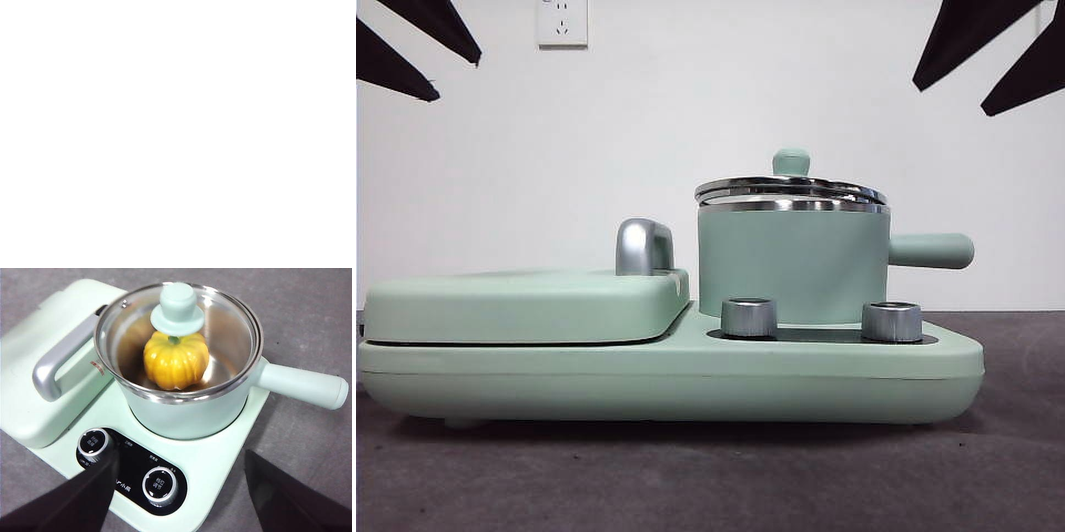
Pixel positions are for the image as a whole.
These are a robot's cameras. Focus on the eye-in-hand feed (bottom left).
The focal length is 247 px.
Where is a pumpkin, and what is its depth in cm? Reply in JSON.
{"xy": [176, 364], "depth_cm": 27.8}
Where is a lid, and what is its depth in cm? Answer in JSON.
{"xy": [177, 306], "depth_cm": 20.6}
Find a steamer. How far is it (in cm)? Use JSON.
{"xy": [181, 413], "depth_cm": 22.5}
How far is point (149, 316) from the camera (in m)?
0.29
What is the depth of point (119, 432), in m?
0.29
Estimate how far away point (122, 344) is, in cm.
27.1
